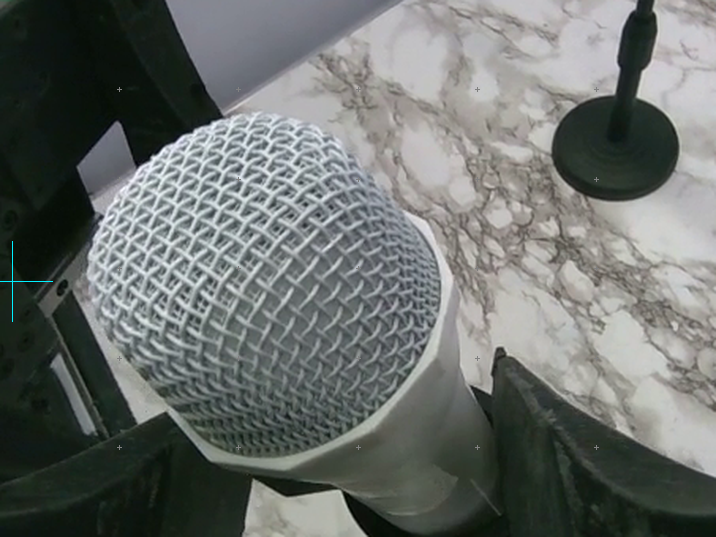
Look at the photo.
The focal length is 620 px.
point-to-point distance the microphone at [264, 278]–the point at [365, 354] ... 1.9 cm
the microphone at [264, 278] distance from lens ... 8.4 cm
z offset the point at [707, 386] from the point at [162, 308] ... 35.8 cm
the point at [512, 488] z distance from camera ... 11.4 cm
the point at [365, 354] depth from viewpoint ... 9.1 cm
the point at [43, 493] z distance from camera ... 7.4 cm
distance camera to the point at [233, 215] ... 8.5 cm
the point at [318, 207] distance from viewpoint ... 8.7 cm
